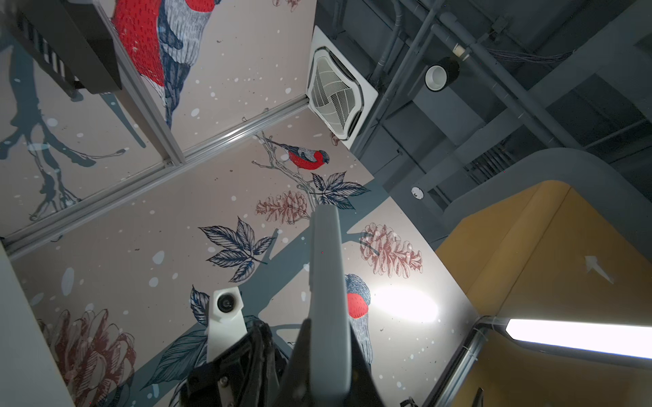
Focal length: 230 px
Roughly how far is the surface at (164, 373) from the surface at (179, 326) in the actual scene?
About 4in apart.

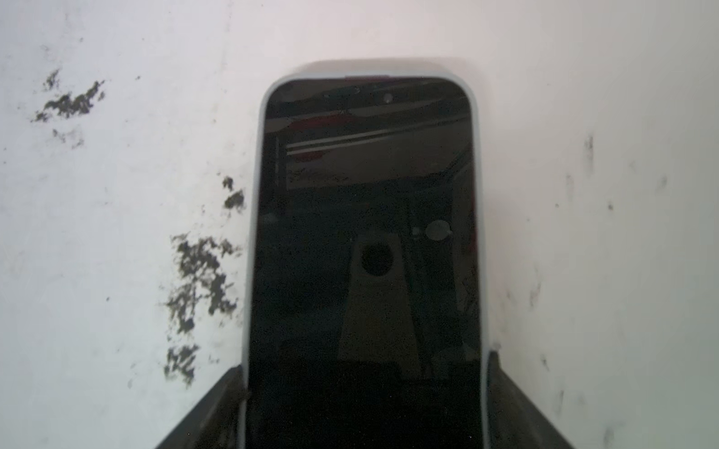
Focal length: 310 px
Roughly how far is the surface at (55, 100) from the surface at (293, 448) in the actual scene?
About 6in apart.

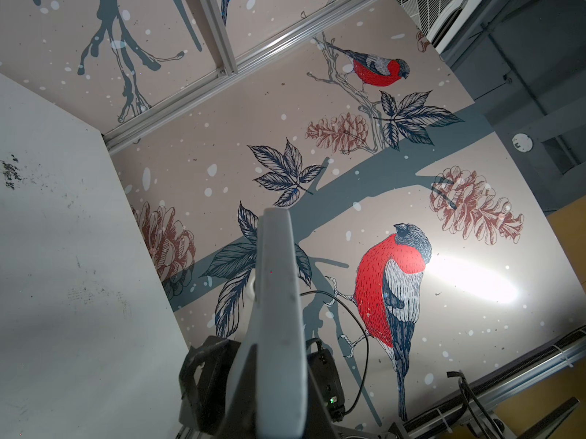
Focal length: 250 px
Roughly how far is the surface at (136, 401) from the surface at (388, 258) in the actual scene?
About 24in apart.

